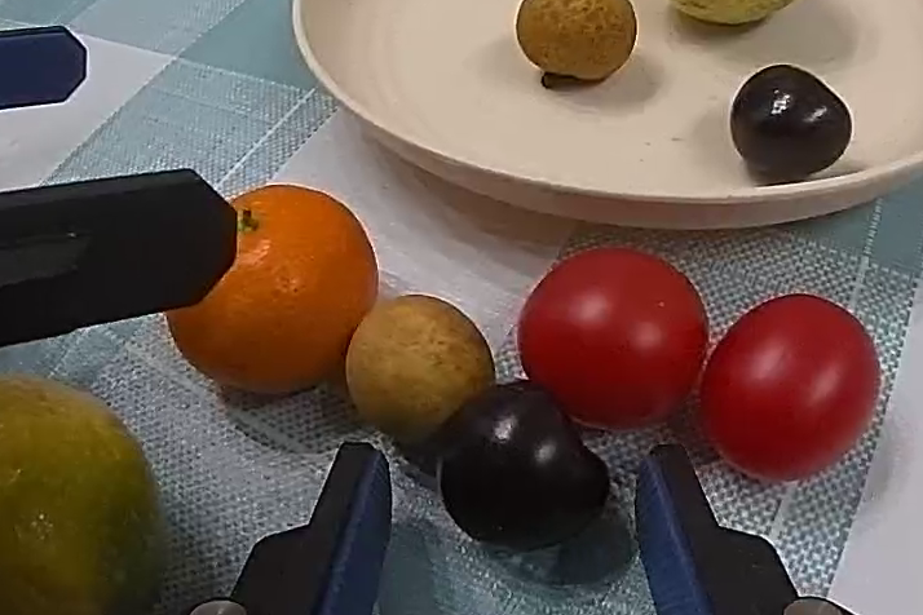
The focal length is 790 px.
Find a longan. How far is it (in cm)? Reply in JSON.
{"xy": [418, 362], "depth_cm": 12.6}
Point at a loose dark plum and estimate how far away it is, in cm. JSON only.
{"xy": [524, 463], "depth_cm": 11.2}
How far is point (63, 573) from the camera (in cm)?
9.3
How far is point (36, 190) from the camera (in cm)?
8.6
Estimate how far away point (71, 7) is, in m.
0.277
